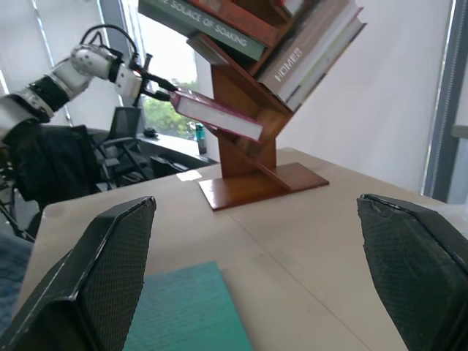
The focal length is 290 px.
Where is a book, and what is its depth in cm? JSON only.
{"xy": [191, 104], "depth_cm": 51.5}
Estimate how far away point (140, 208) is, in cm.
9.0
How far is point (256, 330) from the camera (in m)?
0.326
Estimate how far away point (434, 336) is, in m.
0.063
